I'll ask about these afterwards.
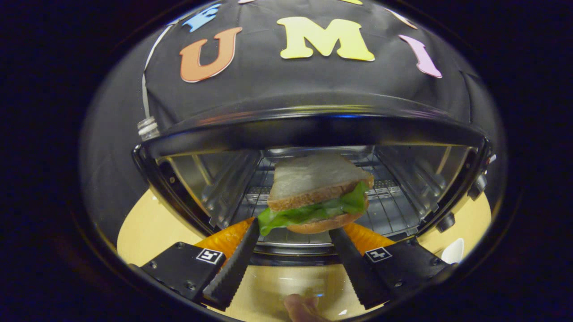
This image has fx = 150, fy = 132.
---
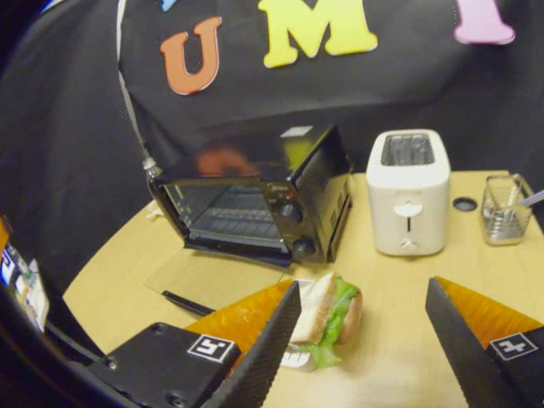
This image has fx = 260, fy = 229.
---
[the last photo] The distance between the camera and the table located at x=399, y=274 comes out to 0.364 m.
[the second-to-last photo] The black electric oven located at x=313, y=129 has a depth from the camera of 0.058 m.
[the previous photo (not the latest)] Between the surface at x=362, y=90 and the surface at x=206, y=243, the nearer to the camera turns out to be the surface at x=206, y=243.
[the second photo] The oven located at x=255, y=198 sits 0.606 m from the camera.
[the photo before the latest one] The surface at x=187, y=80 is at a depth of 0.387 m.
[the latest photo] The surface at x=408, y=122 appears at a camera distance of 0.614 m.
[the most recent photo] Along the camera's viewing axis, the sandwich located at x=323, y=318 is 0.235 m out.
